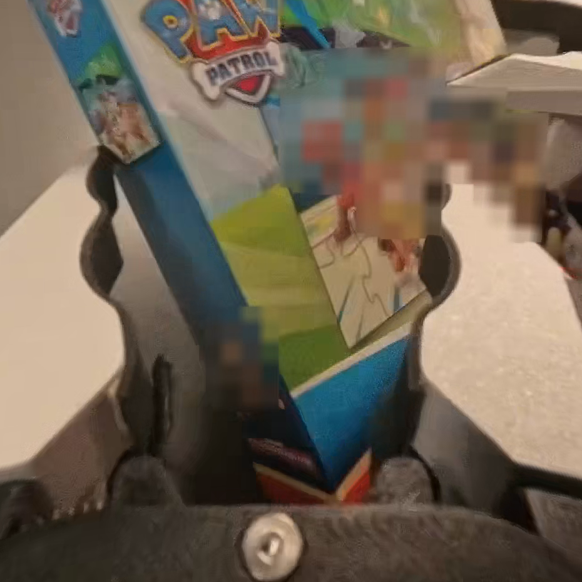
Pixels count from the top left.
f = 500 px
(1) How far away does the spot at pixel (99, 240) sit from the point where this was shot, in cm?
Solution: 9.7 centimetres
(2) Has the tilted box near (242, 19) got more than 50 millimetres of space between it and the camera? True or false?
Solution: true
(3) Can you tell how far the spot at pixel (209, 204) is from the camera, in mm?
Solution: 109 millimetres
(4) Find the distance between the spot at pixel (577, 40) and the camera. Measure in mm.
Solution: 226 millimetres
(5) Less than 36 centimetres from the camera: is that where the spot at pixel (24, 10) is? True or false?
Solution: true
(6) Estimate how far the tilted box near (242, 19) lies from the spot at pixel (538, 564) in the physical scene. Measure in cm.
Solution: 11.4 centimetres
